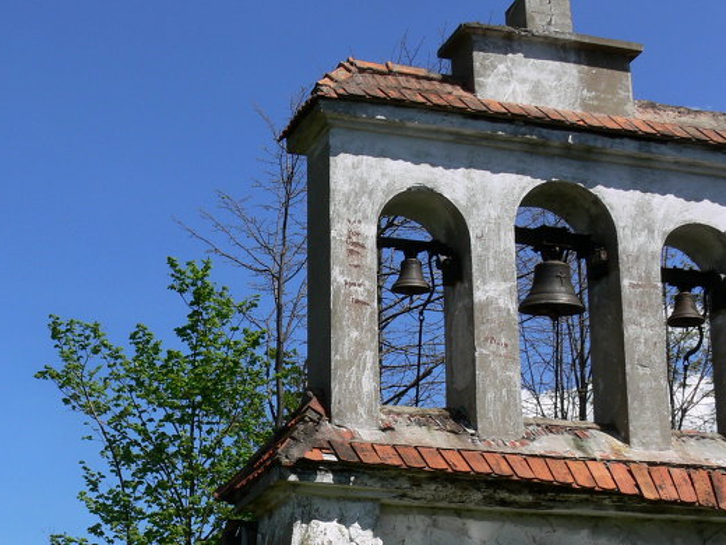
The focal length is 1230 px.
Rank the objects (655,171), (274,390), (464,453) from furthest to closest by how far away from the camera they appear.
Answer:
1. (274,390)
2. (655,171)
3. (464,453)

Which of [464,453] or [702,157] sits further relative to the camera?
[702,157]

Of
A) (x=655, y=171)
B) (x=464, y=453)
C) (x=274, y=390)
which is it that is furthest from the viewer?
(x=274, y=390)

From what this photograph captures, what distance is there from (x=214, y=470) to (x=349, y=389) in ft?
5.40

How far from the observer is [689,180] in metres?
9.44

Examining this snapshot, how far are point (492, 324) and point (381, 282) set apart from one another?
7.99 metres

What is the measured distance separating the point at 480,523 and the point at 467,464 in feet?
1.87

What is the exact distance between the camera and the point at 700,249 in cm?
971

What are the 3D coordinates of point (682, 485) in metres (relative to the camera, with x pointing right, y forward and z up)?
(2.08, 8.33, -1.41)

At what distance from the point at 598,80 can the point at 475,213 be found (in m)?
1.70

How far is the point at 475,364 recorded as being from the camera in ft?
27.3

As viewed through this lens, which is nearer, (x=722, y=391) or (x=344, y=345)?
(x=344, y=345)

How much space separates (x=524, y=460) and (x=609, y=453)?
0.76m

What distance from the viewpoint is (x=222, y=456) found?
911 centimetres

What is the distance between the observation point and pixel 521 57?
944cm

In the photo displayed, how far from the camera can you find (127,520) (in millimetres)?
8613

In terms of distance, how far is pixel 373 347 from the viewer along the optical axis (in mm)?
8103

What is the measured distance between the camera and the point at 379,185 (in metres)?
8.46

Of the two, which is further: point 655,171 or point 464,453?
point 655,171

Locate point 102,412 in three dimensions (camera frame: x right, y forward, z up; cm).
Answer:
(-197, 918, -106)

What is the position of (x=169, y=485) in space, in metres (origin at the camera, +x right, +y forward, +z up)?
(-1.41, 8.85, -1.55)

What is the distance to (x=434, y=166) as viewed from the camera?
28.5ft

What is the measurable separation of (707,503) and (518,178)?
2.53m
